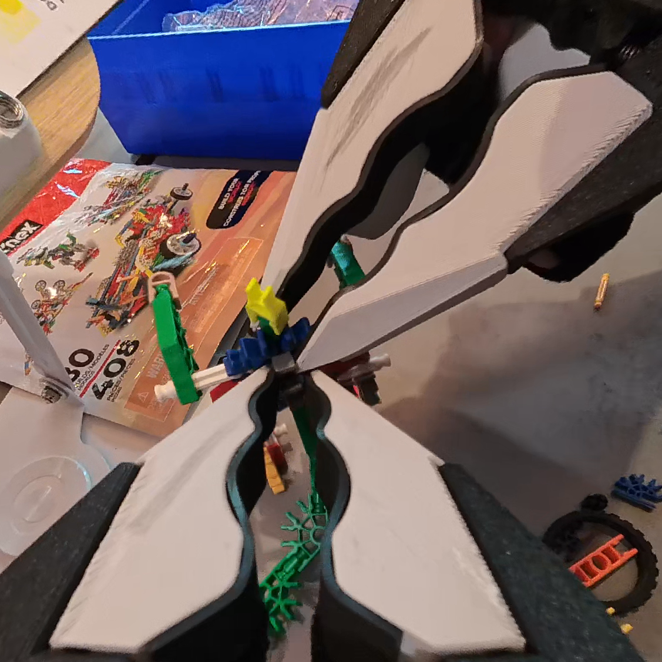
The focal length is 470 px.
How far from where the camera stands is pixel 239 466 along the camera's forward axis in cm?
9.1

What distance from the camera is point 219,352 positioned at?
31.1cm

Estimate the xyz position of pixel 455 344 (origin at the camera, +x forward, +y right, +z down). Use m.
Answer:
(0.297, 0.073, 0.012)

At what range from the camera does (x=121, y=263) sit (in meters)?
0.38

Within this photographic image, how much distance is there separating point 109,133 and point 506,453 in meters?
0.52

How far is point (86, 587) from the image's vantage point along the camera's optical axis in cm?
6.1

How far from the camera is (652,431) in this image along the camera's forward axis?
0.807 feet

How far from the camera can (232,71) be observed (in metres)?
0.40

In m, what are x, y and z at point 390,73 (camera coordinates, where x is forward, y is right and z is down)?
(0.140, 0.014, -0.063)

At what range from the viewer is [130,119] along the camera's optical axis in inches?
18.30

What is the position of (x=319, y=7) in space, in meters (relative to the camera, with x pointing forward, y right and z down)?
(0.475, -0.016, -0.269)

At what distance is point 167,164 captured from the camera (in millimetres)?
481

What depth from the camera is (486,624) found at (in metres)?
0.06

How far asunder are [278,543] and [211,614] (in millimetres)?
184
